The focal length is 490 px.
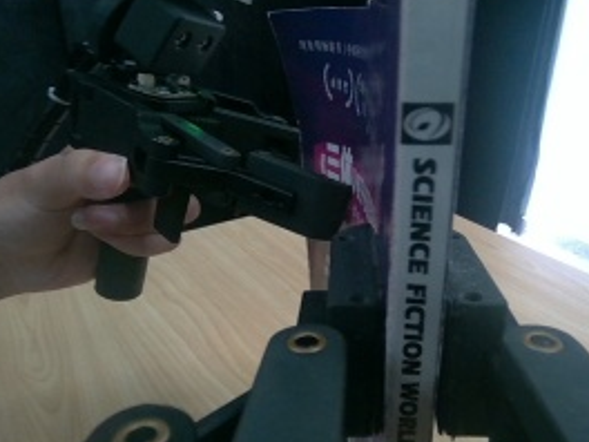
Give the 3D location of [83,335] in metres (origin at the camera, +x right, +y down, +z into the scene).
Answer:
(-0.178, 0.099, 0.433)

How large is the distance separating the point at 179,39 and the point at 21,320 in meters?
0.351

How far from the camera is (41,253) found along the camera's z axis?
255 millimetres

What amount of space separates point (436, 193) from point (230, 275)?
1.535 feet

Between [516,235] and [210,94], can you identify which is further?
[516,235]

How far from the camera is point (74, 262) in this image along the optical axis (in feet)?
0.873

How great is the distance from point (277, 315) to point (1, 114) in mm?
988

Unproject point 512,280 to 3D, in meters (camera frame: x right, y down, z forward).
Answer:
(0.232, 0.063, 0.491)

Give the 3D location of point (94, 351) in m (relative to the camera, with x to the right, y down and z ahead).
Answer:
(-0.161, 0.107, 0.411)

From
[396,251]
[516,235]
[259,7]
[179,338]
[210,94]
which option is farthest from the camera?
[516,235]

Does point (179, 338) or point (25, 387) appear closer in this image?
point (25, 387)

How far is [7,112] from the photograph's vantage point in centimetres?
115.1

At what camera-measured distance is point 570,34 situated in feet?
5.543

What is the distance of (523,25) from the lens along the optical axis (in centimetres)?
136.5

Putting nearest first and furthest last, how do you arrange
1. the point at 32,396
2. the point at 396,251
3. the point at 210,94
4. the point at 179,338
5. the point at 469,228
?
1. the point at 396,251
2. the point at 210,94
3. the point at 32,396
4. the point at 179,338
5. the point at 469,228

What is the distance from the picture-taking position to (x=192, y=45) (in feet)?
0.725

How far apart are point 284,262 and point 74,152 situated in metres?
0.350

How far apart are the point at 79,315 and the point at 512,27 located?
1414 millimetres

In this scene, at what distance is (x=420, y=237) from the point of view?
0.063 meters

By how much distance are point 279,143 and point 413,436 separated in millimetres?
194

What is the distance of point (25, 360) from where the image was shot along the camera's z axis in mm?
405

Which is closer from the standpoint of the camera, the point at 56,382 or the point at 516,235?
the point at 56,382

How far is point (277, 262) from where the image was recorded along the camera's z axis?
0.540 metres
